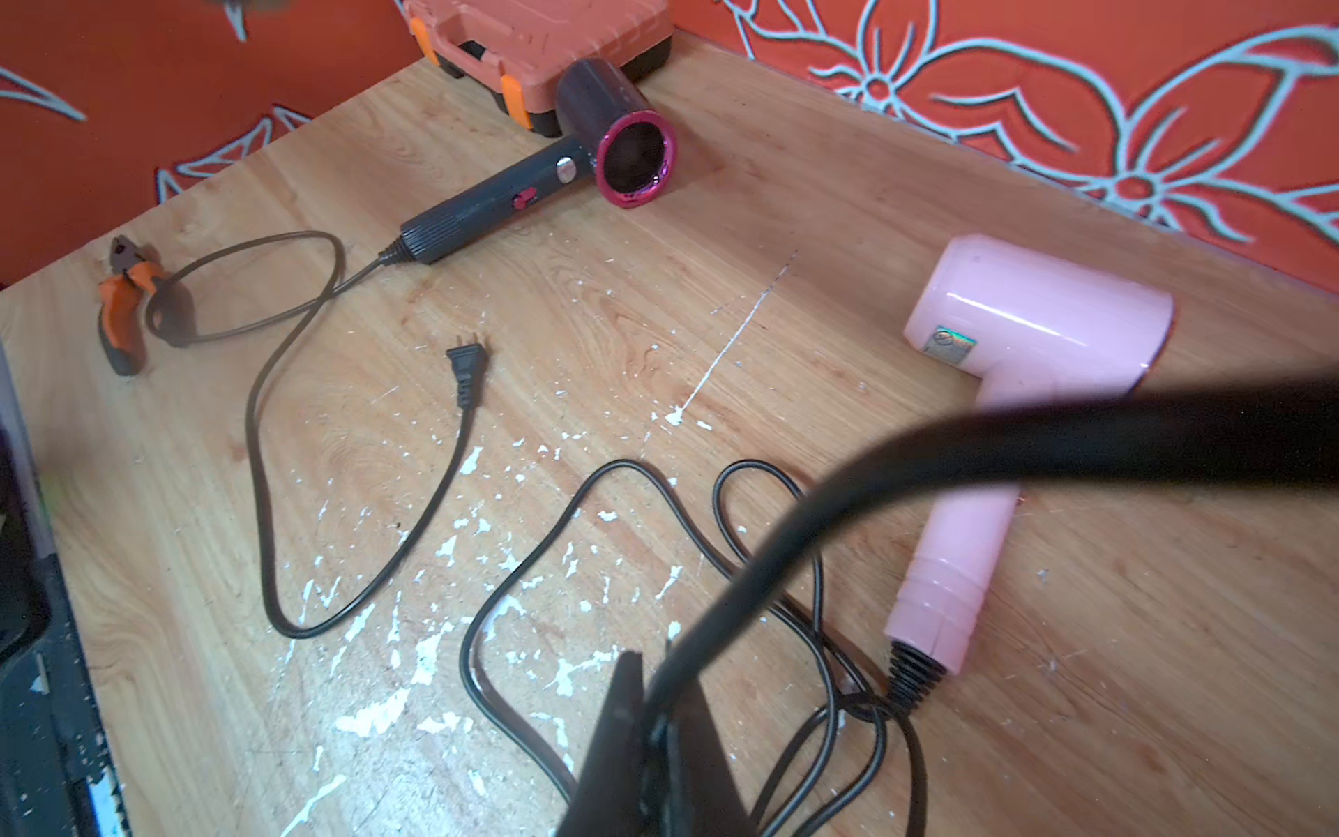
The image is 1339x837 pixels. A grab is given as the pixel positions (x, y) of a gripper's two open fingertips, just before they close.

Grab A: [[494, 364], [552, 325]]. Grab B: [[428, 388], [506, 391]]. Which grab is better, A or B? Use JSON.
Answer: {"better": "B", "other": "misses"}

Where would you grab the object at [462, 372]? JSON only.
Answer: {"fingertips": [[442, 391], [490, 392]]}

